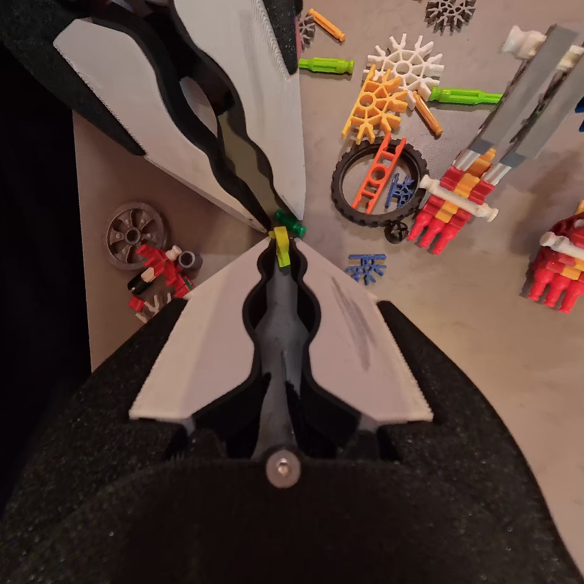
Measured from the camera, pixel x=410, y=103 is 14.6 cm away.
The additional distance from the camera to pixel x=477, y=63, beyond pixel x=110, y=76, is 5.0 cm.
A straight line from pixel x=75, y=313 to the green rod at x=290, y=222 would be 13.8 cm long.
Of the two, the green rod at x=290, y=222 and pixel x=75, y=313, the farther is pixel x=75, y=313.
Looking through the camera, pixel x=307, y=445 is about 15.1 cm away.
